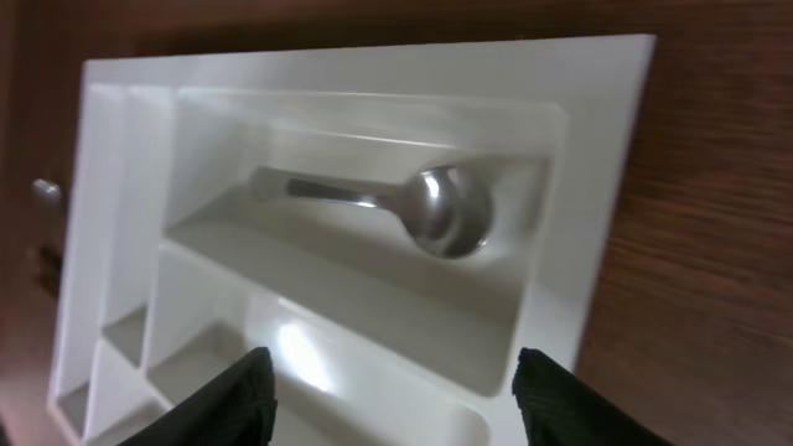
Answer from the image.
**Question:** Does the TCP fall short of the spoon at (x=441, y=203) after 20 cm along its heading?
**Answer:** No

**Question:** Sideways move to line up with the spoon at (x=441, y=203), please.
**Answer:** In the left-right direction, the spoon at (x=441, y=203) is displaced from the claw by 0.022 m right.

